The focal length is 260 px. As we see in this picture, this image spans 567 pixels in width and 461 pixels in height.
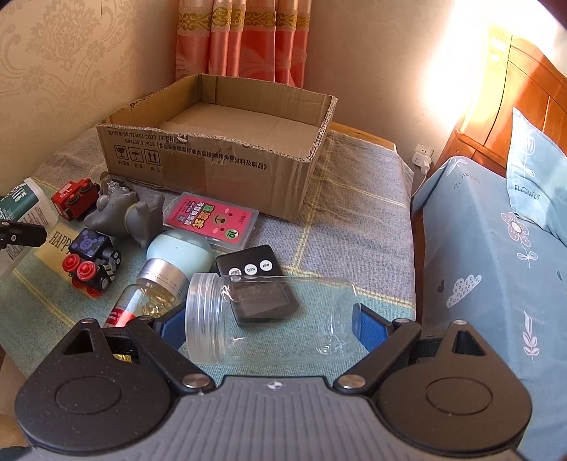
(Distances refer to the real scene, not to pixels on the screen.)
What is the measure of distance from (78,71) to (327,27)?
914 millimetres

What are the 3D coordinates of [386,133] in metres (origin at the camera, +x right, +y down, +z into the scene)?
(0.502, -0.490, 1.036)

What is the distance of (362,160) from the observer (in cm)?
38.8

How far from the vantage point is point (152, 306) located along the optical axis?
16.2 centimetres

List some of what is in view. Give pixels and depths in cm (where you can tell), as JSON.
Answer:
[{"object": "bed", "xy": [478, 265], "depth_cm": 50.7}, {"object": "grey toy animal", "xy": [123, 213], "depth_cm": 20.9}, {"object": "cardboard box", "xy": [213, 148], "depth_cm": 22.7}, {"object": "checked cloth", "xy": [353, 229], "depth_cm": 28.1}, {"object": "black timer", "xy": [257, 286]}, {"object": "pink card case", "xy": [213, 220], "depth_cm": 25.4}]

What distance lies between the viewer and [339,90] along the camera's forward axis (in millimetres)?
958

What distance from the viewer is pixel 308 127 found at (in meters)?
0.412

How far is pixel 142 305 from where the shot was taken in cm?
15.8

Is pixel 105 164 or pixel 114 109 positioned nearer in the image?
pixel 105 164

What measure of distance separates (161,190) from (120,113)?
0.122 m

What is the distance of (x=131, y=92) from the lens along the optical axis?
465 mm

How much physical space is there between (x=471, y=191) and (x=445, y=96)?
1.683 ft

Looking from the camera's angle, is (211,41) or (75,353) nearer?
(75,353)

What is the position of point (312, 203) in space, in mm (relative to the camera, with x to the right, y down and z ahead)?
(44, -46, 303)

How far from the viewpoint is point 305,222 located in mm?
280

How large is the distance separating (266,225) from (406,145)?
1.072 m

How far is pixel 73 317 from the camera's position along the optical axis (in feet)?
0.576

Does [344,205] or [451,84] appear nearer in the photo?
[344,205]
